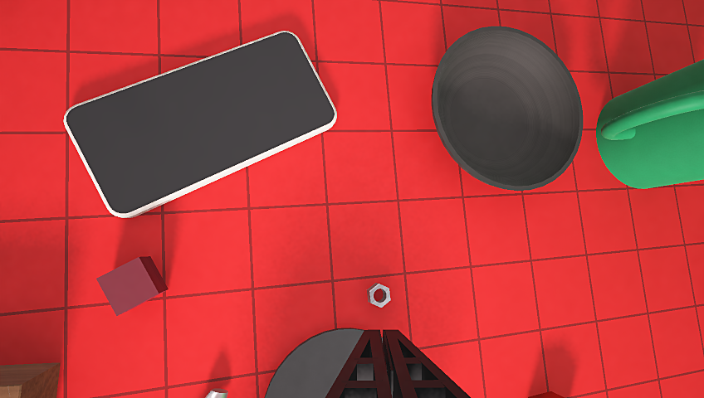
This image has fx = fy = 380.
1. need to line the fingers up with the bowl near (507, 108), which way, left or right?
The bowl near (507, 108)? right.
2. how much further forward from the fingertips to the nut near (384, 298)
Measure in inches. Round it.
4 in forward.
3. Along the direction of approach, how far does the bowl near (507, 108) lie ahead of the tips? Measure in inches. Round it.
6 in from the fingertips.
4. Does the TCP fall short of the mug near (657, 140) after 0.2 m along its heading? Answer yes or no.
no
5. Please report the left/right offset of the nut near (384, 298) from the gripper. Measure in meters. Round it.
0.01 m right or so.
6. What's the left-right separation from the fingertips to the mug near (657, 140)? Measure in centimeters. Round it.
Should be 19 cm right.
